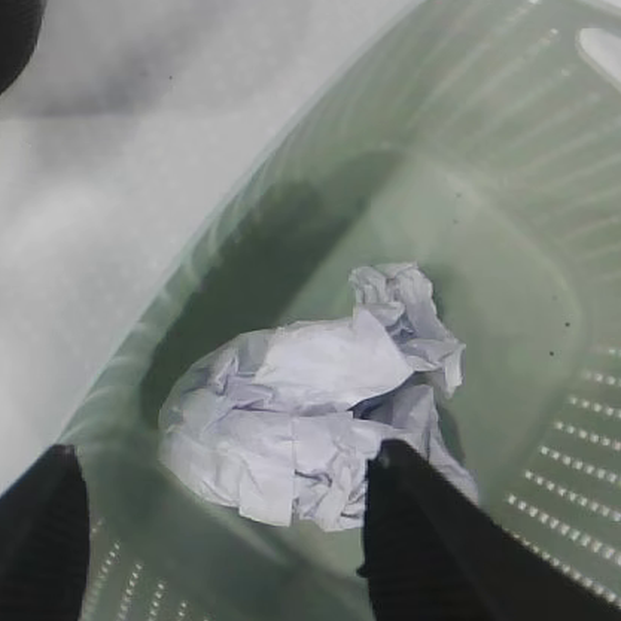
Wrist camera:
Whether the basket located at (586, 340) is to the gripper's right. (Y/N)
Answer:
Y.
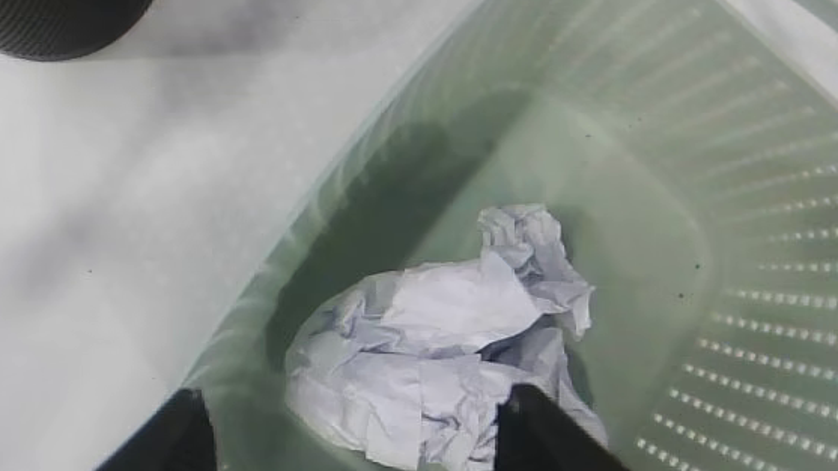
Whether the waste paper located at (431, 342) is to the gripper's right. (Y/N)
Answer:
Y.
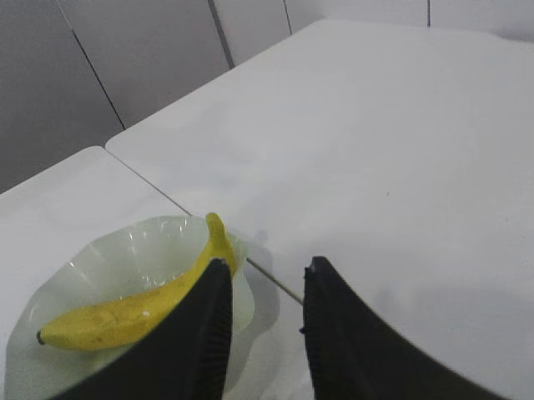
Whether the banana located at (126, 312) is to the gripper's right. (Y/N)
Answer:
N.
